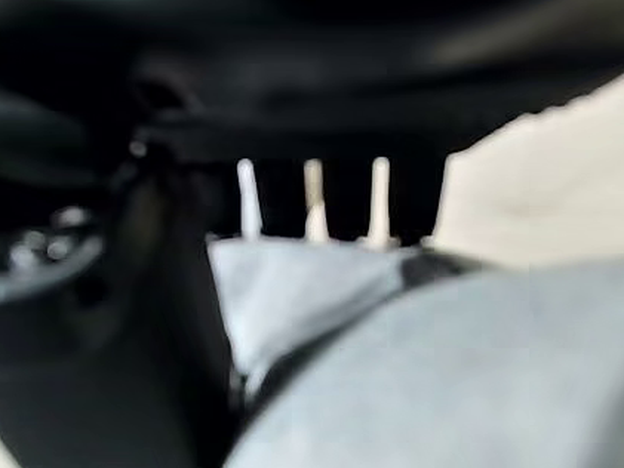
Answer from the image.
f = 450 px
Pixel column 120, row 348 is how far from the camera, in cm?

6.2

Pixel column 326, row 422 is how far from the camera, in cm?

7.2

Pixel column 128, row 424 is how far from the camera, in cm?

7.0

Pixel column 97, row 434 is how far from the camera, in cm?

7.0

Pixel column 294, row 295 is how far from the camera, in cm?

11.3

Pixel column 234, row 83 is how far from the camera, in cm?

5.5

